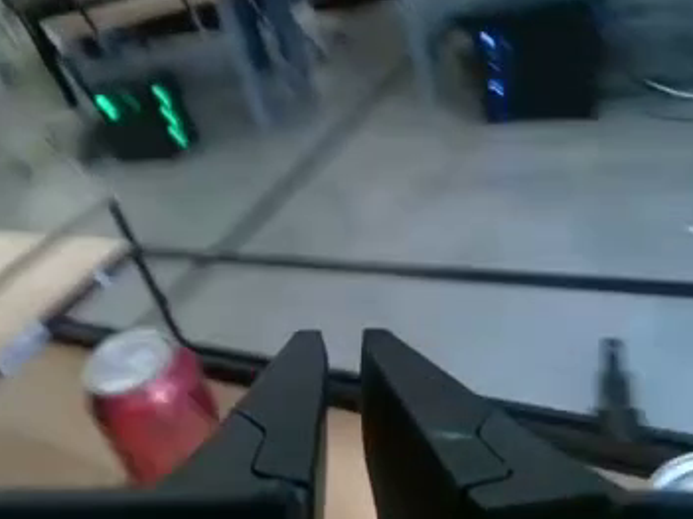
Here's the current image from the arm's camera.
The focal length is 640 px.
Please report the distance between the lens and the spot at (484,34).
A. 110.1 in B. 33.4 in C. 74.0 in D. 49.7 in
A.

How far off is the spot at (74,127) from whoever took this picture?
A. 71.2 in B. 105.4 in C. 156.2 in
C.

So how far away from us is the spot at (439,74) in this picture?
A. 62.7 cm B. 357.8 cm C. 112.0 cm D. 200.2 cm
B.

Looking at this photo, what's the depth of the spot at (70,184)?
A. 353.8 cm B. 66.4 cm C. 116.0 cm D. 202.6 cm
A.

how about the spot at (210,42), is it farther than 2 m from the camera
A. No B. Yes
B.

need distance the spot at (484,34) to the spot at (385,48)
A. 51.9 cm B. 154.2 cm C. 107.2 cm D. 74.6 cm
B.

